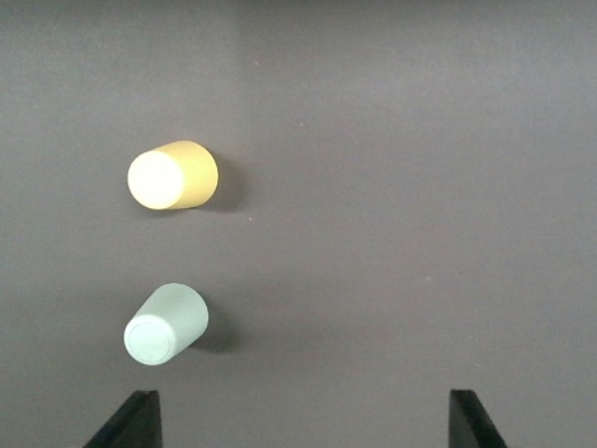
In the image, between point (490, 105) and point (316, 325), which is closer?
point (490, 105)

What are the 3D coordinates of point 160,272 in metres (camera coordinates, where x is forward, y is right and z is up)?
(0.593, -0.163, -0.058)

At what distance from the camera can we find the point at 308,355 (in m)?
0.593

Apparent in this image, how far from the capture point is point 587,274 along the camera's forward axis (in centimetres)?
54.1

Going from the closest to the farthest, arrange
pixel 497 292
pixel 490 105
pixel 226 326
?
pixel 490 105 < pixel 497 292 < pixel 226 326

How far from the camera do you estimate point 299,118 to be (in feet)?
1.789

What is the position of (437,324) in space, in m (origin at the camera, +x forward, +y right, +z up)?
(0.570, 0.165, -0.119)

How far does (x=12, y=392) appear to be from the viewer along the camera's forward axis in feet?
2.103

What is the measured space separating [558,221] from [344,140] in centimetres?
25.7

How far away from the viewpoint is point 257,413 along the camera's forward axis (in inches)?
24.13

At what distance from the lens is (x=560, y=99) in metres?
0.513

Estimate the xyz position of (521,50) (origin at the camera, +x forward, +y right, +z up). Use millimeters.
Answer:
(509, 236, 185)

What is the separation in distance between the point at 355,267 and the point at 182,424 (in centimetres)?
30.2

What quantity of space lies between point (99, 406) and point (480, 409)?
61.5cm

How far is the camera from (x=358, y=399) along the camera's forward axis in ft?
1.956

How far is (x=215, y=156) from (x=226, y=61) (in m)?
0.104

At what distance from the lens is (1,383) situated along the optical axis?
640 millimetres

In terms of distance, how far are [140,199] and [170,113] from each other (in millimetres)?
120

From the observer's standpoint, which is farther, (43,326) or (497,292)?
(43,326)

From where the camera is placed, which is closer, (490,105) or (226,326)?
(490,105)

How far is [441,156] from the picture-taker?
1.759 ft

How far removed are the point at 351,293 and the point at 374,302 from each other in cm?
2.9

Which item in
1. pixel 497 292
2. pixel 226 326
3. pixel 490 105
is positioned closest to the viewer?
pixel 490 105
